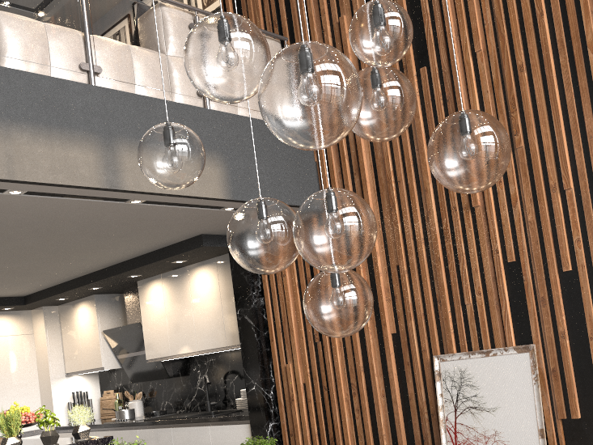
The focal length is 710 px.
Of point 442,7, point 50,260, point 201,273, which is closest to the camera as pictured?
point 442,7

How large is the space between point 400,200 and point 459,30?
1131 millimetres

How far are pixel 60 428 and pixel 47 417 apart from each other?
9.84 ft

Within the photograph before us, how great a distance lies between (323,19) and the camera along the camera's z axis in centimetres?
540

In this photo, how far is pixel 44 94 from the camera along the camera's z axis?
157 inches

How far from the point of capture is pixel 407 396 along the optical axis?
4713 millimetres

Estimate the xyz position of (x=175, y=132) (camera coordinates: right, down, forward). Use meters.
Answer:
(-0.33, -0.24, 1.98)

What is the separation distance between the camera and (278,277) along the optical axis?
565 centimetres

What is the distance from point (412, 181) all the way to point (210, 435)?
290cm

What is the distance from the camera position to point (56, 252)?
226 inches

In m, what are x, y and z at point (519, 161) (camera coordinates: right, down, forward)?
(1.33, -0.36, 4.21)

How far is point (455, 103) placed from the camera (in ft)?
15.0

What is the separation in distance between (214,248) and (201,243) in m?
0.20

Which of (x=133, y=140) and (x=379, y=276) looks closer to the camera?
(x=133, y=140)

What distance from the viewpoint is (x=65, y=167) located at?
3964 millimetres

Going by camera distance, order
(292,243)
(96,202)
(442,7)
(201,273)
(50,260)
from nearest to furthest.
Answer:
(292,243)
(96,202)
(442,7)
(50,260)
(201,273)

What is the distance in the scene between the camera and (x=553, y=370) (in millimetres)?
3964

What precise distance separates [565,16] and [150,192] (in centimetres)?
259

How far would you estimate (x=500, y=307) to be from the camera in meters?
4.26

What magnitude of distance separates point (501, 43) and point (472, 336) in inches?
70.3

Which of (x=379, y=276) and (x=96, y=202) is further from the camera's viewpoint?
(x=379, y=276)

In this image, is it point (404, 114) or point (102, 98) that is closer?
point (404, 114)

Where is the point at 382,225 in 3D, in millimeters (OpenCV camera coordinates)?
(599, 21, 4948)
